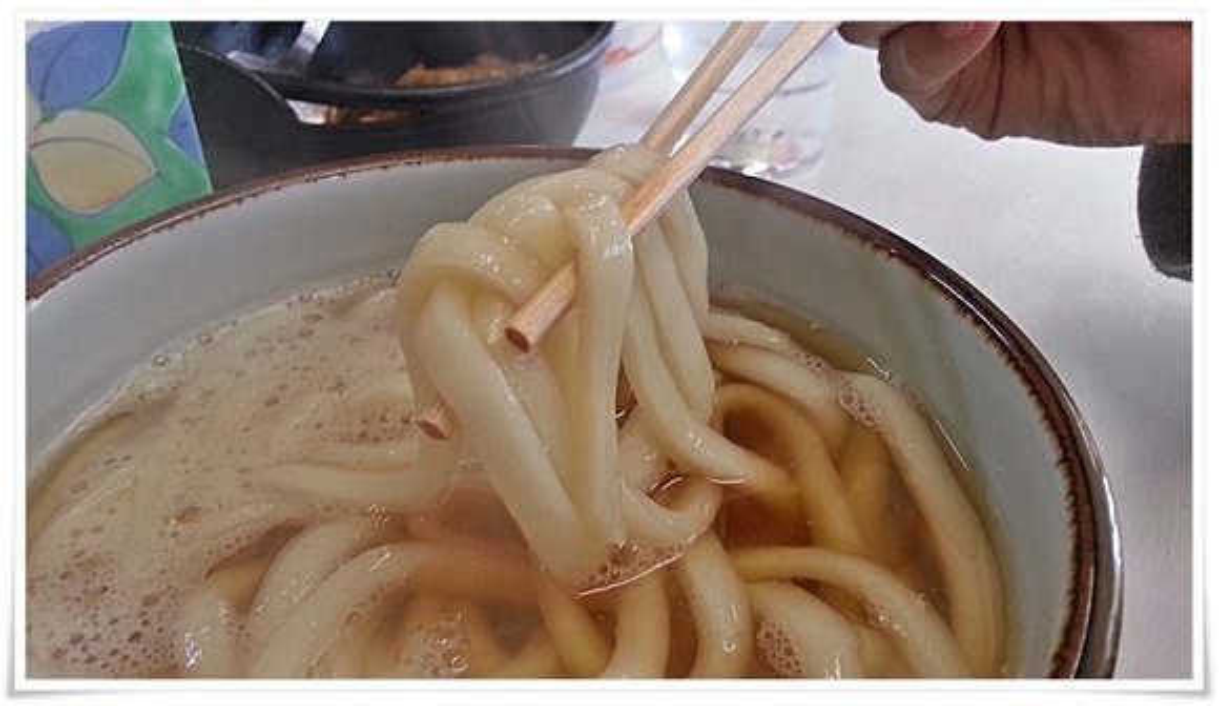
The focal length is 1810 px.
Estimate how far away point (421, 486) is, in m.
0.341
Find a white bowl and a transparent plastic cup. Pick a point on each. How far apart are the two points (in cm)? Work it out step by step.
White bowl: at (742, 248), depth ≈ 38.1 cm
Transparent plastic cup: at (780, 114), depth ≈ 48.8 cm
Gap in the image plane ≈ 4.6 cm
Depth gap = 48.8 - 38.1 = 10.7 cm
Total distance = sqrt(gap in the image plane^2 + depth gap^2) = sqrt(4.6^2 + 10.7^2) = 11.6 cm
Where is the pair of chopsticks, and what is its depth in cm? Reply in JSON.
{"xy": [671, 169], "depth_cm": 32.7}
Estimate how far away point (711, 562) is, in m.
0.341
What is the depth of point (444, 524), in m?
0.351
